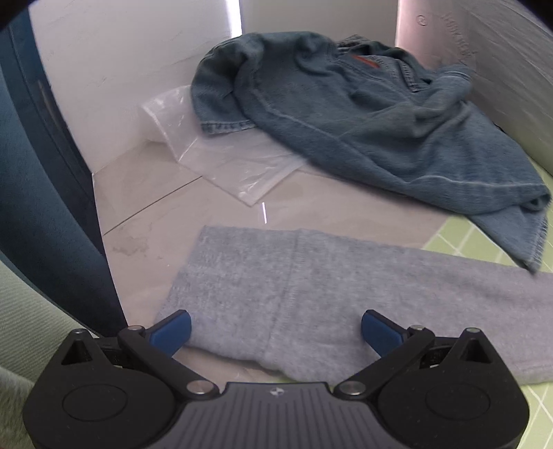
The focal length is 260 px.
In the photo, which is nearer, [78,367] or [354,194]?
[78,367]

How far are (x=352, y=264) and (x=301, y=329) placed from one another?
0.06 m

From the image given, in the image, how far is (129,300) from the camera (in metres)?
0.18

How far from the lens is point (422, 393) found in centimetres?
5.3

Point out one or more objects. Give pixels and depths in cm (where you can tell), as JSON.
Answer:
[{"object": "green mat", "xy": [484, 242], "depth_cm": 18.6}, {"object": "clear plastic bag", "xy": [221, 162]}, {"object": "crumpled denim garment", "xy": [363, 114]}, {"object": "pale floor", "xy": [145, 221], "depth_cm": 23.2}]

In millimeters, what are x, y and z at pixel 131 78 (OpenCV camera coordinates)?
(-194, -238, 257)

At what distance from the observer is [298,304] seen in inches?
6.70

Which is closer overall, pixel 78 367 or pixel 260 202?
pixel 78 367

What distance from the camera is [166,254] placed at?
206 mm

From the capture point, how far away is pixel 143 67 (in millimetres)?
257

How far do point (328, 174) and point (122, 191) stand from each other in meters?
0.23

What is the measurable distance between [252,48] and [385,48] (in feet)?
0.87

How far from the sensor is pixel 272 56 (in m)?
0.28

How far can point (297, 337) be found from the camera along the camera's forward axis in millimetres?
156

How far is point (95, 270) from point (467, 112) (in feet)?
1.37

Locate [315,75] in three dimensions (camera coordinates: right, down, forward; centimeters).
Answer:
(6.1, -26.2, 31.8)

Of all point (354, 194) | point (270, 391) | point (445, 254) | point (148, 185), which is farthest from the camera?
point (148, 185)

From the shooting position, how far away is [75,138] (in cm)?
26.1
